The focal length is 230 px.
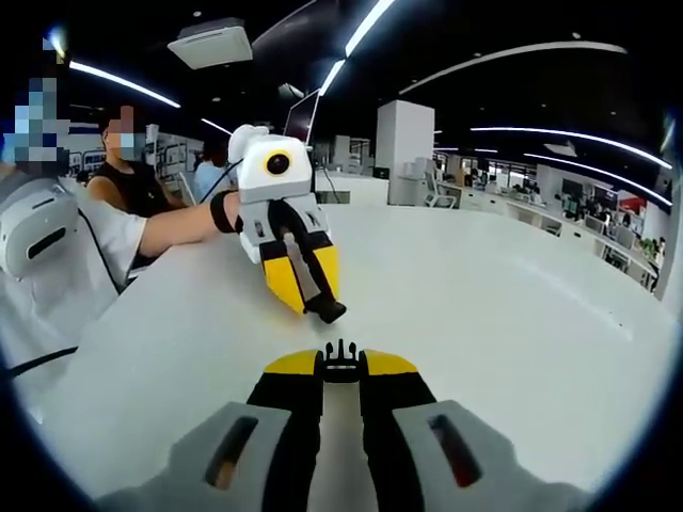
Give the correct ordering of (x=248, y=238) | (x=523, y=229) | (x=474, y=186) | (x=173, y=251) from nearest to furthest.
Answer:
(x=248, y=238)
(x=173, y=251)
(x=523, y=229)
(x=474, y=186)

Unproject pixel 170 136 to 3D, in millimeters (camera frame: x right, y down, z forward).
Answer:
(-4095, -2849, 3680)

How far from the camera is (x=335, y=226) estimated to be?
0.466 m

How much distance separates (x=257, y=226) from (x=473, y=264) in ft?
1.011

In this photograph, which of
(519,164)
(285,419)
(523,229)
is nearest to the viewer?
(285,419)

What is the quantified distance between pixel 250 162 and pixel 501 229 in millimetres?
672

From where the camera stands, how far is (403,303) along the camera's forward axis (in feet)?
0.706

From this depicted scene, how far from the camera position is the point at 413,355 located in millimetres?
150

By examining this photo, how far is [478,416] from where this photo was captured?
0.093 metres

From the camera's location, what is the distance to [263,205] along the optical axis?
213 millimetres

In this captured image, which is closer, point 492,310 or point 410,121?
point 492,310

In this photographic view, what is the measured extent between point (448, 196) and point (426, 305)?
325.4 cm

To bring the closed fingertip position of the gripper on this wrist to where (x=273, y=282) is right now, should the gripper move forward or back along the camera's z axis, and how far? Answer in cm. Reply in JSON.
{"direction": "forward", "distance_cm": 5.1}

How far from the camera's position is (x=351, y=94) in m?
4.064

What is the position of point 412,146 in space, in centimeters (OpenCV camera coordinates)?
(155.1, -233.7, 431.4)

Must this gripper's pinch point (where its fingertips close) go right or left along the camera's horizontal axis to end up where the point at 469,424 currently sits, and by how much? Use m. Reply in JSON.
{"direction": "right", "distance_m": 0.027}

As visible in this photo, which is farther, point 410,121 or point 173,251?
point 410,121

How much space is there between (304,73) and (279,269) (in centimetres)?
432.1

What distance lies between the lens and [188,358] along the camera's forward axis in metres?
0.128

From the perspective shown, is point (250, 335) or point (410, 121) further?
point (410, 121)

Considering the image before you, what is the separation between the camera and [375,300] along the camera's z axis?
8.70 inches

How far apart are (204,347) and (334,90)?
16.964 feet

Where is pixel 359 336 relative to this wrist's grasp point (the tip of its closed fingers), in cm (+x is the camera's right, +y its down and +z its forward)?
(0.3, 1.0, 4.4)

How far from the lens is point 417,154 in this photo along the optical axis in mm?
4388

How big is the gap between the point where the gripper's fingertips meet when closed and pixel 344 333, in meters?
0.049

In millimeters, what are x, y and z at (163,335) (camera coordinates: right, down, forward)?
(-154, 71, 142)

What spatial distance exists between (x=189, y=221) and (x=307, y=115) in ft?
2.057
